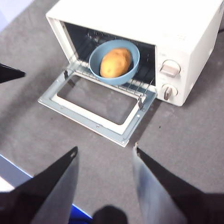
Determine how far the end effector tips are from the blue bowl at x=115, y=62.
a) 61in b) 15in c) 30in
b
